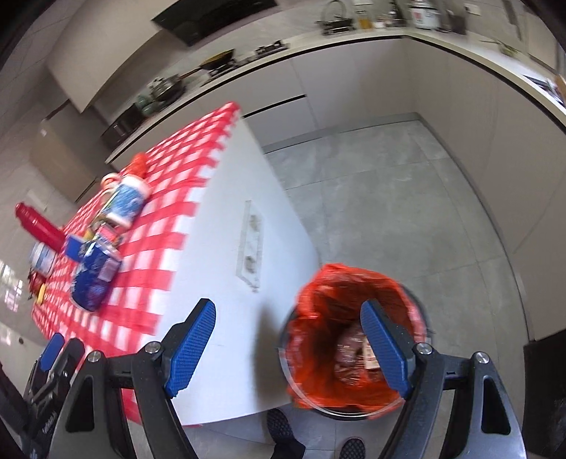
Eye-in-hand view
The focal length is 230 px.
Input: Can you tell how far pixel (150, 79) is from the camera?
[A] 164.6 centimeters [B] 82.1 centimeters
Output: [A]
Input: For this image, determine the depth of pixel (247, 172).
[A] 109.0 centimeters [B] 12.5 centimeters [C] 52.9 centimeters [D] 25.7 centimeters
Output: [C]
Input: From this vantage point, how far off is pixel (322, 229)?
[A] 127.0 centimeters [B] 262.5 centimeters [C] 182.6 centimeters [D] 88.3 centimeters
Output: [A]
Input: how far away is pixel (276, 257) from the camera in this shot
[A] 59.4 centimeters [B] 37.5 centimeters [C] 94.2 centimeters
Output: [A]
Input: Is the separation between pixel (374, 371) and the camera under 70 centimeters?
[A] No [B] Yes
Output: [B]
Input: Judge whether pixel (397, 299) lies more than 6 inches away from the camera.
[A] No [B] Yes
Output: [B]
